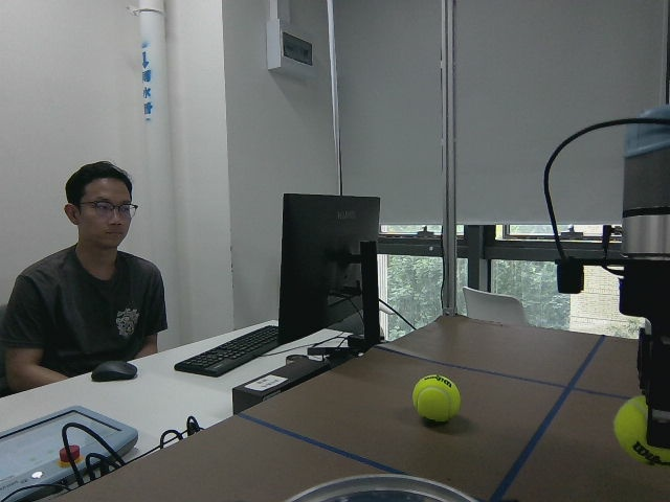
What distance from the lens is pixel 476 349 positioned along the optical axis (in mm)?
1051

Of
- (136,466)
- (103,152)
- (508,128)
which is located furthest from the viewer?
(508,128)

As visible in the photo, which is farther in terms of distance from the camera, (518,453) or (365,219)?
(365,219)

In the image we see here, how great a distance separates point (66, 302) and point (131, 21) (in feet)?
5.019

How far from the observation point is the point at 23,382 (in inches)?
51.51

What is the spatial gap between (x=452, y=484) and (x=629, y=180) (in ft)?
1.233

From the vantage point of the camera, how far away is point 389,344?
1098 mm

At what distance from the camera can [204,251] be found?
234.5 centimetres

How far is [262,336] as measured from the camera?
148.8 centimetres

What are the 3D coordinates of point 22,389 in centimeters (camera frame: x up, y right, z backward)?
(-37.2, -84.8, -131.4)

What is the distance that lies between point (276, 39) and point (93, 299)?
1533 millimetres

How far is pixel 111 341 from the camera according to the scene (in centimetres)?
150.8

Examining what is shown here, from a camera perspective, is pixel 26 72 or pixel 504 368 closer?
pixel 504 368

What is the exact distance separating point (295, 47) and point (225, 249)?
108.5cm

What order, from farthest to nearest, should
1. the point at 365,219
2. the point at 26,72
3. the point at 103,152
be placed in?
the point at 103,152
the point at 26,72
the point at 365,219

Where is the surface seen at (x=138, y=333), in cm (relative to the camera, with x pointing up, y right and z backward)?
(-26.4, -64.5, -159.8)

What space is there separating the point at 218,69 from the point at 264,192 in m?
0.598

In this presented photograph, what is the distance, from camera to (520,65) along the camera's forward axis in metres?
2.330

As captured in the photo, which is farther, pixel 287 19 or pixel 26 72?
pixel 287 19

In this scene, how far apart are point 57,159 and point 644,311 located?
2.272 m

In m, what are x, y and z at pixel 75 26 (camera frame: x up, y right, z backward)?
(0.990, -1.131, -2.112)

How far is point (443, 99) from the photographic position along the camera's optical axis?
4.252ft

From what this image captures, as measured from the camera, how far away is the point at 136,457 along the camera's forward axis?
0.814 meters
